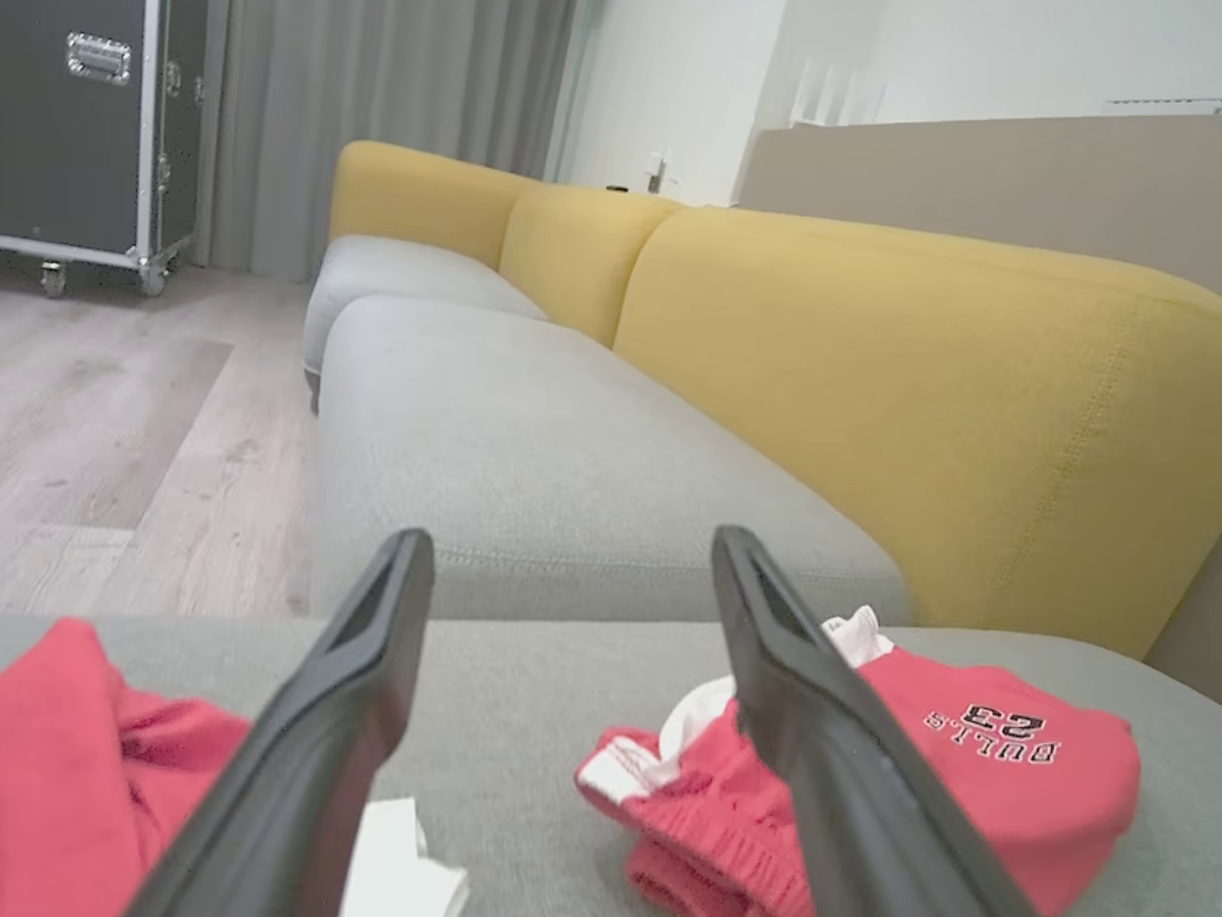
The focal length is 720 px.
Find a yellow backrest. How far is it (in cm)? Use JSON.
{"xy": [1012, 398], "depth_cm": 69.5}
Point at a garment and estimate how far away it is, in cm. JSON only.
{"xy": [1031, 756], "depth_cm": 32.3}
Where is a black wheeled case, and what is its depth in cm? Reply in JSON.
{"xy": [31, 32], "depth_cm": 181.0}
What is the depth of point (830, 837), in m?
0.066
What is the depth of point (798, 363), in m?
0.999
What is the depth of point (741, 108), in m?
1.778
